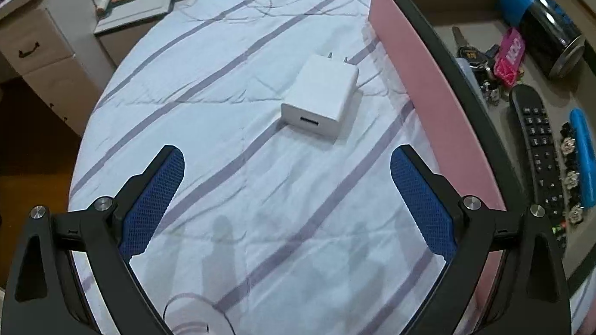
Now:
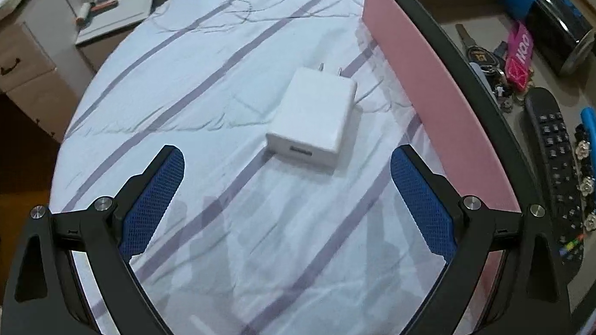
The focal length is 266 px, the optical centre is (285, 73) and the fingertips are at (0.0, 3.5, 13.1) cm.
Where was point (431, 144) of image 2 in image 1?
[422, 125]
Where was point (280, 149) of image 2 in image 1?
[292, 119]
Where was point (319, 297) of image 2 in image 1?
[317, 248]
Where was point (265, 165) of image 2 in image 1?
[278, 132]
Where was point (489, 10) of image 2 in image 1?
[487, 16]
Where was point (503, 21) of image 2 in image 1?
[498, 26]
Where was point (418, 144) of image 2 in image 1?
[410, 124]
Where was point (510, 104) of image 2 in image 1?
[496, 98]
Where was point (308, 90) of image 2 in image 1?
[318, 73]
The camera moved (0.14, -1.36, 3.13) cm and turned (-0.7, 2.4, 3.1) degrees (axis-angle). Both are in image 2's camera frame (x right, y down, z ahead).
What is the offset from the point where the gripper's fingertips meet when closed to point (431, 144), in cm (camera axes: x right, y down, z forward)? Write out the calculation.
Same point in image 1: (422, 125)
Lens distortion: too large to triangulate
Depth by eye ≈ 14.5 cm
Right of the camera ≈ 9.2 cm
Down from the camera ≈ 4.5 cm
Offset = (right, down, depth) - fingertips = (9.2, 4.5, 14.5) - (0.0, 3.5, 13.1) = (9.2, 1.0, 1.4) cm
Between the fingers? no
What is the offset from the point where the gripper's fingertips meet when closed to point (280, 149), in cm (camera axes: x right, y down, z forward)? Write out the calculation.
Same point in image 1: (292, 119)
Lens distortion: small
Corrected for the turn = (292, 119) rotated by (0.7, -2.4, -3.1) degrees = (283, 115)
Parallax in y = 115 - 149 = -34 px
Pixels from centre = 115 - 73 = 42 px
Depth = (focal length × move down - pixels from centre × move ahead) / parallax = (266 × (-1.36) - 42 × 3.13) / (-34) = (-361.76 - 131.46) / (-34) = -493.22 / (-34) = 14.5 cm
Right of the camera ≈ -0.3 cm
Down from the camera ≈ 4.3 cm
Offset = (right, down, depth) - fingertips = (-0.3, 4.3, 14.5) - (0.0, 3.5, 13.1) = (-0.3, 0.8, 1.4) cm
Between the fingers? maybe
